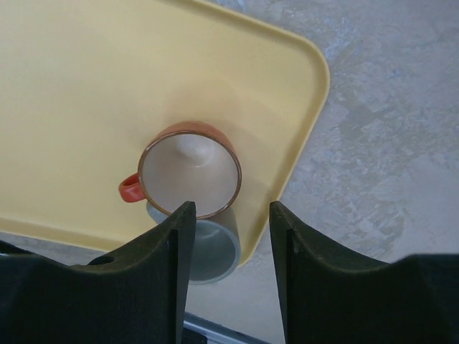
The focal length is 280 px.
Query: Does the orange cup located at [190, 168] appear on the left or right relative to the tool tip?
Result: Left
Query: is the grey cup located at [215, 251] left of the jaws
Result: Yes
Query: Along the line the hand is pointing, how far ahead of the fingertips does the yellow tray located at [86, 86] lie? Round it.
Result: 9 cm
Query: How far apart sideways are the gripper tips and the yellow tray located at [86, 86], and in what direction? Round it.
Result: Left: 10 cm
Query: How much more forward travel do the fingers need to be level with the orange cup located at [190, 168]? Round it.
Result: 7 cm
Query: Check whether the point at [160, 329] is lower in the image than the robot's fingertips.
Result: Yes
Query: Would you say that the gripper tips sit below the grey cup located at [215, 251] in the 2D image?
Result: No
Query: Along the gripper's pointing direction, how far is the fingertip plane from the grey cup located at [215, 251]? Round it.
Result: 2 cm
